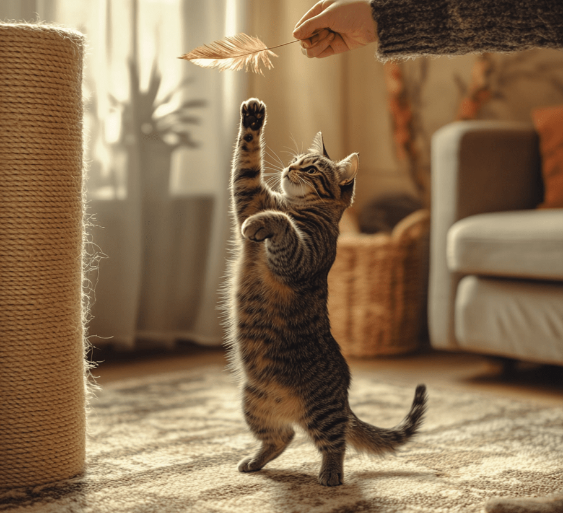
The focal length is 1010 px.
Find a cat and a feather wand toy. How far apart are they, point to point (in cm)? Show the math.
Cat: pixel (295, 306), depth: about 163.8 cm
Feather wand toy: pixel (235, 54), depth: about 160.5 cm
Difference across the image: about 41.2 cm
Depth difference = 163.8 - 160.5 = 3.3 cm
Distance = sqrt(difference across the image^2 + depth difference^2) = sqrt(41.2^2 + 3.3^2) = 41.3 cm
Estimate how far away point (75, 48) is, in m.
1.645
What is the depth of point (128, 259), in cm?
236.7
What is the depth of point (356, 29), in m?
1.608
